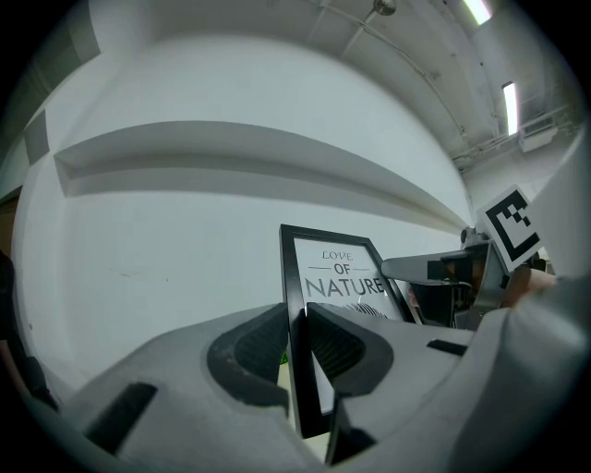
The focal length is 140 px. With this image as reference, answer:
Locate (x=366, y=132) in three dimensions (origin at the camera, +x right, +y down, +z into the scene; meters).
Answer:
(0.277, -0.400, 0.431)

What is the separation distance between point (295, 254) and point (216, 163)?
0.47 metres

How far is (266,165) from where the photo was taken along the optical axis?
479 millimetres

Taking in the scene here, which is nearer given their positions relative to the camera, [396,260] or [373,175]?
[396,260]

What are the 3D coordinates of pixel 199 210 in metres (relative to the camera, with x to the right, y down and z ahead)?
(-0.298, -0.081, 0.387)

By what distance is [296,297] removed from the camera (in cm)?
12.3

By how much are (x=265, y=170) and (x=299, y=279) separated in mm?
456

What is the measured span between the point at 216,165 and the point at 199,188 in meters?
0.10

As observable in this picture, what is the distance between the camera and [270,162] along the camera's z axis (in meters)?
0.48

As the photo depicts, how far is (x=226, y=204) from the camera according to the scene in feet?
1.37

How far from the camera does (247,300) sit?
15.55 inches

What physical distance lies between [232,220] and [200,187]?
0.522ft

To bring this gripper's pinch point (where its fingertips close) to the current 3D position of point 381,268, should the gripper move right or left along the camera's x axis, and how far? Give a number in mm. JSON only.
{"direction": "right", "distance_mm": 100}

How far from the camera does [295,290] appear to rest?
12.7 centimetres

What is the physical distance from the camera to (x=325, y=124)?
0.39 meters

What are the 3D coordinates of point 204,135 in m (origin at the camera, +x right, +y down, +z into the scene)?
(-0.266, -0.298, 0.316)

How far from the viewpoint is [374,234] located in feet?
2.01

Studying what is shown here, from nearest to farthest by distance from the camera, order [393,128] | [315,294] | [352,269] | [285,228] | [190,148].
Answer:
1. [315,294]
2. [352,269]
3. [285,228]
4. [190,148]
5. [393,128]

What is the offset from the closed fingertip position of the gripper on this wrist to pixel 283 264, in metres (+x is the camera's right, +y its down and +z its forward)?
(-0.019, -0.023, 0.032)

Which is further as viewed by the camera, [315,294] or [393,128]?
[393,128]

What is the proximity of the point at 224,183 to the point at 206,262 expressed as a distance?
0.865ft

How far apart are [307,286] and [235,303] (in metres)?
0.35

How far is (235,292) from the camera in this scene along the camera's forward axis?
1.275 feet

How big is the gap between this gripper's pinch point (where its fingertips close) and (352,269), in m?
0.07

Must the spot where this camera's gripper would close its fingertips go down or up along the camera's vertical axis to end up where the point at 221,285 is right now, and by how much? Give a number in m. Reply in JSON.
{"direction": "down", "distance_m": 0.098}

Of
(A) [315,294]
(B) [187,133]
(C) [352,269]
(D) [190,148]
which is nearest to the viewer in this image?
(A) [315,294]

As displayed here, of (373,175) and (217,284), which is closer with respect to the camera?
(217,284)
